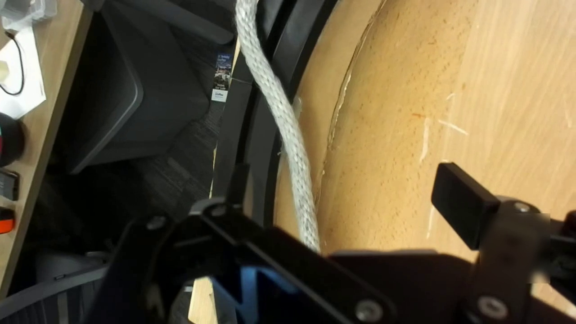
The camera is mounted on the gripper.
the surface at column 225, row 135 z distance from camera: 328 mm
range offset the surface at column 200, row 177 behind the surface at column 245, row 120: 1324 mm
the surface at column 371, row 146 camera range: 342 mm
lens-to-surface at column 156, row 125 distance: 1415 mm
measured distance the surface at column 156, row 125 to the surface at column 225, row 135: 1208 mm
